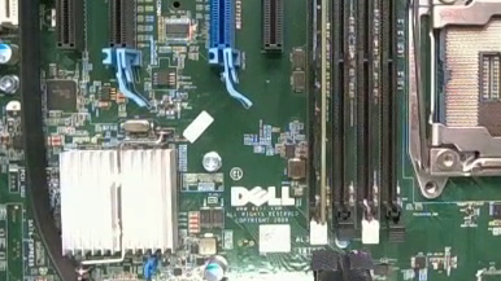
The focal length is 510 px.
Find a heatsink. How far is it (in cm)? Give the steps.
Location: (120, 193)
Opposite edges: (61, 204), (177, 201)
Span in pixels = sqrt((177 - 61)^2 + (204 - 201)^2) = 116 px
Real span ≈ 4.5 cm
Distance from the camera = focal length * real span / span in pixels = 510 * 4.5 / 116 = 19.8 cm
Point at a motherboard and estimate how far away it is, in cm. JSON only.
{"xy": [321, 38], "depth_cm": 20.9}
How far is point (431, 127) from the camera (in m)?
0.213
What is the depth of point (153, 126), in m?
0.212
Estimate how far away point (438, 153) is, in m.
0.213
